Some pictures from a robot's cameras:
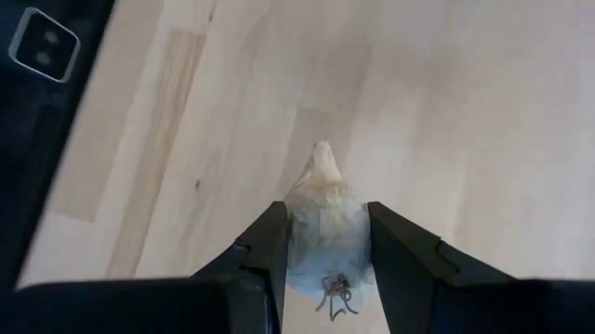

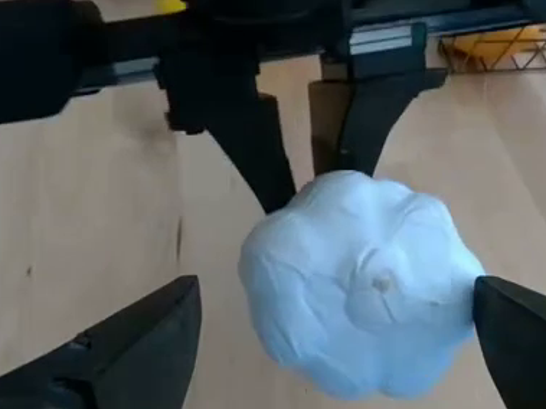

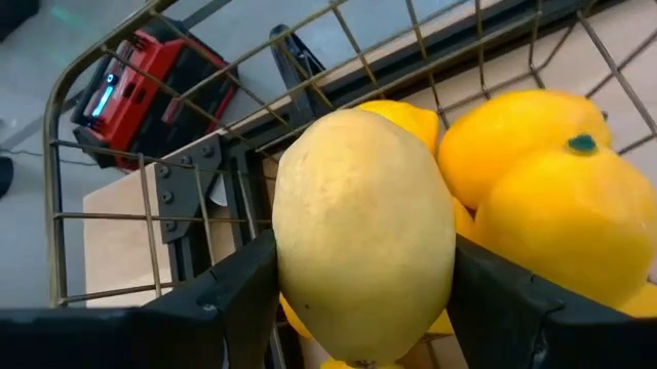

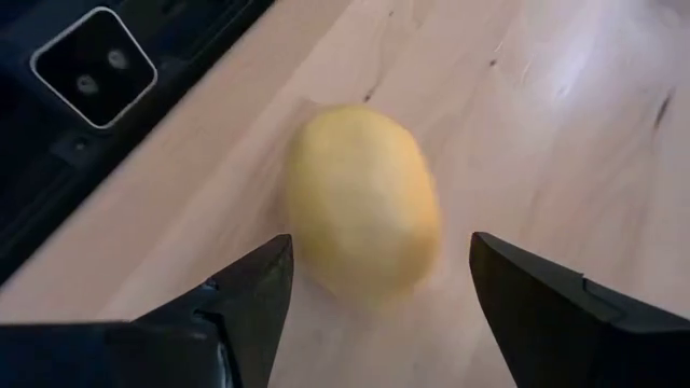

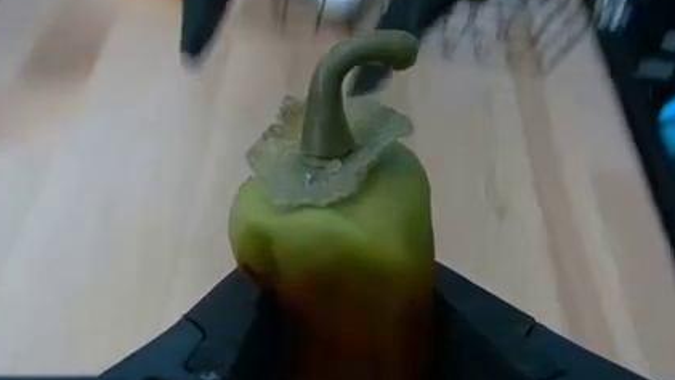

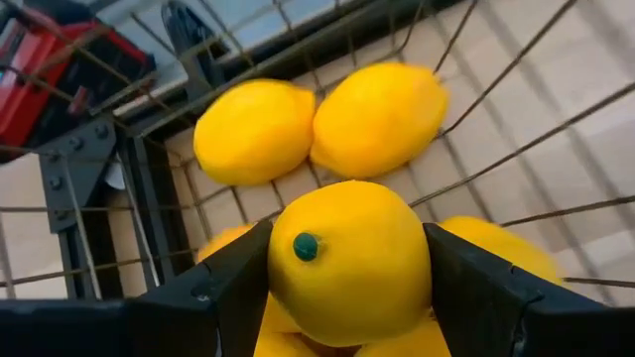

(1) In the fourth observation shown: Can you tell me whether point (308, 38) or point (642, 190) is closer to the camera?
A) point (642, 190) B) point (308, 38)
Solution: A)
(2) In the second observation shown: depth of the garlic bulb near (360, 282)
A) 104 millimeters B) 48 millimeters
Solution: A)
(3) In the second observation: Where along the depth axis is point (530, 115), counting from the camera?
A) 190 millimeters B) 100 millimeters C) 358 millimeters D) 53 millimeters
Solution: C)
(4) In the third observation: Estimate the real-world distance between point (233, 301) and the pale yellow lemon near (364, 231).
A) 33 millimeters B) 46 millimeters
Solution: A)
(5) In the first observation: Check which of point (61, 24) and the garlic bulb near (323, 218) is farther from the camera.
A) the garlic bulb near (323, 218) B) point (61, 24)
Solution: B)
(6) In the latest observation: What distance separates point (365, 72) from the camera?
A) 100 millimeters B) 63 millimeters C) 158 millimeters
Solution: C)
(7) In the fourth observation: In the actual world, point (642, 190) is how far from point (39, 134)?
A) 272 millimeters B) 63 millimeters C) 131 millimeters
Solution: A)
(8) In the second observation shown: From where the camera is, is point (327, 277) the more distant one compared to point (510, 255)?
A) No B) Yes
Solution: A)
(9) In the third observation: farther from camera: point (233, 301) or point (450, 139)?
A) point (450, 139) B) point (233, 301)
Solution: A)
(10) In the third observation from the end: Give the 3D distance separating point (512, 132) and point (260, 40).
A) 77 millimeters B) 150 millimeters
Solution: B)
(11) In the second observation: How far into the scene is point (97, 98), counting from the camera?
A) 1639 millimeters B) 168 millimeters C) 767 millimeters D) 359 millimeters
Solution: D)
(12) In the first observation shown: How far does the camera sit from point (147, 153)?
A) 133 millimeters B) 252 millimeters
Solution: B)
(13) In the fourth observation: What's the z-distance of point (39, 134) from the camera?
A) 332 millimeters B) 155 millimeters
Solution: B)
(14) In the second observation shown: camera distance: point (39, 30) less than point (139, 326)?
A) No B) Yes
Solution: A)
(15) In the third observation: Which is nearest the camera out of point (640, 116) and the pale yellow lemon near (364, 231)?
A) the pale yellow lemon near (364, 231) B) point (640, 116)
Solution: A)
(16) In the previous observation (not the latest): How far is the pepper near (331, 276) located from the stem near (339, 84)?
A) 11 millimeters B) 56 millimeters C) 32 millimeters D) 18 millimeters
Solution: C)
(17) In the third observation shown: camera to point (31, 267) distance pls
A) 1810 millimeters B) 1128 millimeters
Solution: A)
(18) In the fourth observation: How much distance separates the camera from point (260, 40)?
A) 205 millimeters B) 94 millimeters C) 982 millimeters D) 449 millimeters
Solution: A)
